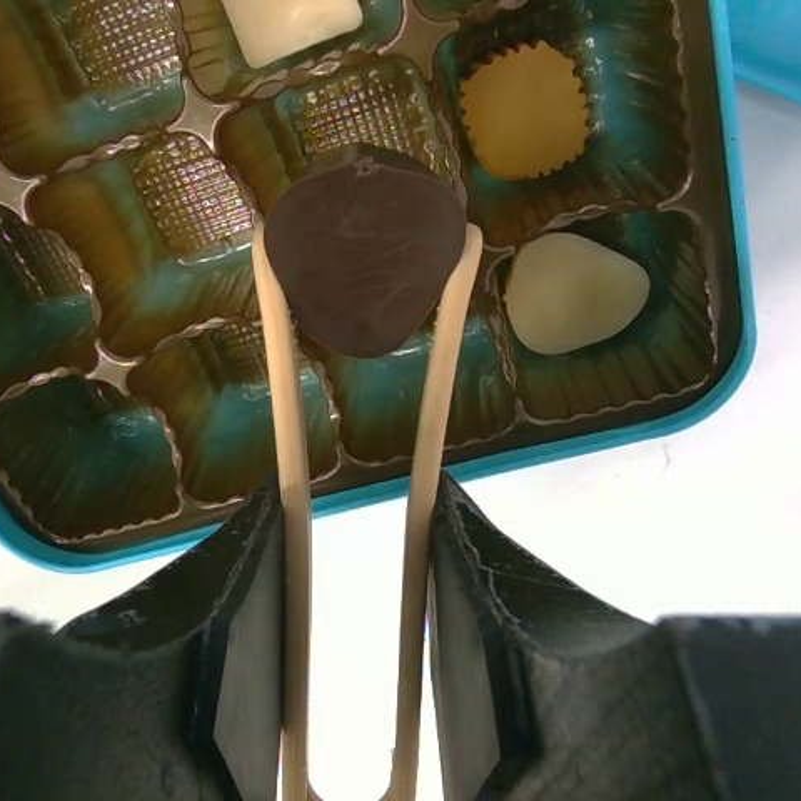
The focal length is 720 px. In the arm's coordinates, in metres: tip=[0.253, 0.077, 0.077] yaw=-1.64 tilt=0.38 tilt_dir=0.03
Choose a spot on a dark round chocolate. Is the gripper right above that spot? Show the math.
Dark round chocolate: at (364, 251)
Going straight down, the gripper lands at: (365, 413)
Offset right in the picture ≈ 0.002 m
Offset up in the picture ≈ 0.054 m
Picture right, in the arm's axes = (cos(yaw), sin(yaw)) = (cos(-1.64), sin(-1.64)) = (-0.069, -0.998)
Picture up, in the arm's axes = (-sin(yaw), cos(yaw)) = (0.998, -0.069)
Move = offset right × picture right + offset up × picture up = 0.002 × (-0.069, -0.998) + 0.054 × (0.998, -0.069) = (0.054, -0.006) m
New position = tip + move = (0.253, 0.077) + (0.054, -0.006) = (0.307, 0.071) m
Length of the move = √(0.054² + (-0.006)²) = 0.054 m
Lined up (within 0.02 m)? 0.054 ≥ 0.02, so no
